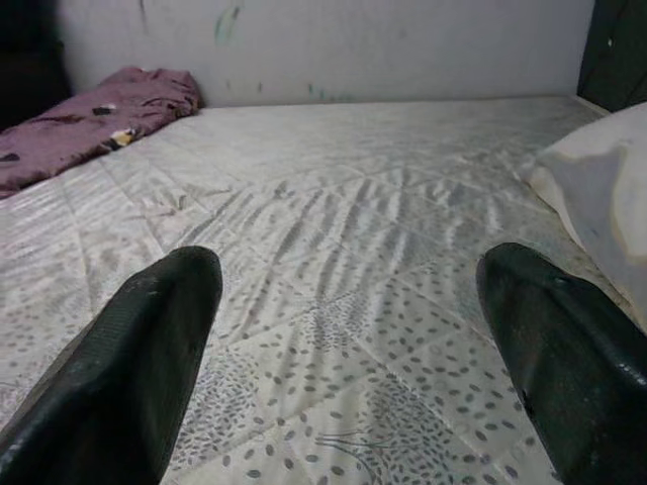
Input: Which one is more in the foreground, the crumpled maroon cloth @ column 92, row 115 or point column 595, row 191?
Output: Closer: point column 595, row 191
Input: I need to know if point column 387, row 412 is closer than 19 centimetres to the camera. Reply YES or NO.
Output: NO
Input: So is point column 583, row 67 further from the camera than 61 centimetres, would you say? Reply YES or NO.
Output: YES
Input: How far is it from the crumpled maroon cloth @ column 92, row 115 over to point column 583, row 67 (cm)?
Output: That's roughly 147.3 centimetres.
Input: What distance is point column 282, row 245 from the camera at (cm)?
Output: That's 53.9 centimetres.
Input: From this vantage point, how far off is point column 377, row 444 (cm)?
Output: 27.8 centimetres or so.
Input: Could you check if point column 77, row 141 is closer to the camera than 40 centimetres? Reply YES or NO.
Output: NO
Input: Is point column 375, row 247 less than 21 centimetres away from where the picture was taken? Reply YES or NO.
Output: NO
